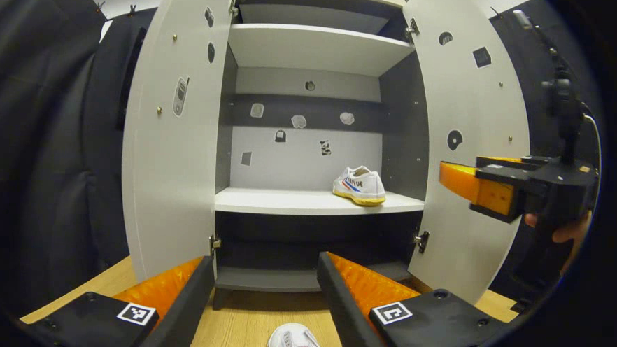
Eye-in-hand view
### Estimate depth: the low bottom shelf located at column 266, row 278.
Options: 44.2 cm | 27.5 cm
44.2 cm

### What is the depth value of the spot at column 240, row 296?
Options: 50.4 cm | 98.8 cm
50.4 cm

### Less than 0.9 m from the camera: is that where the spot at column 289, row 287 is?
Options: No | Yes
Yes

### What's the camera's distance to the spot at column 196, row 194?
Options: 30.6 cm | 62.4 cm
30.6 cm

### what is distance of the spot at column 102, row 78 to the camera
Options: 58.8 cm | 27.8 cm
58.8 cm

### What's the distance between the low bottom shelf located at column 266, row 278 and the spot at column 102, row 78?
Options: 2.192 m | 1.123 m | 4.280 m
1.123 m

